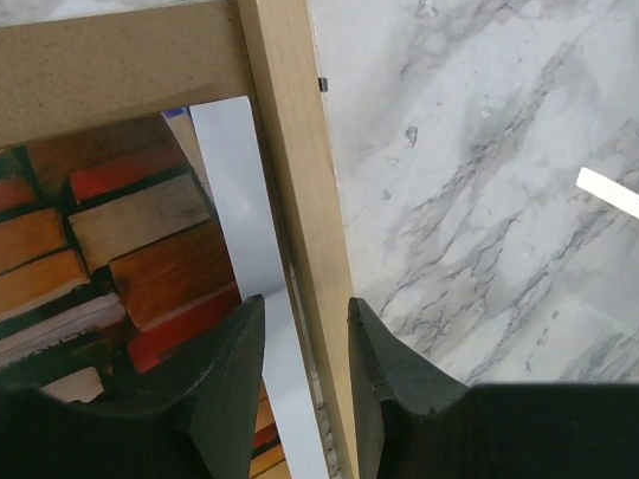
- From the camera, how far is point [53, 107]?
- 11.8 centimeters
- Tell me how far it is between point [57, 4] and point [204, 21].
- 3.6 centimeters
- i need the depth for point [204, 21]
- 13.1 centimeters
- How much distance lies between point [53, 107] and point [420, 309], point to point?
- 16.3 centimeters
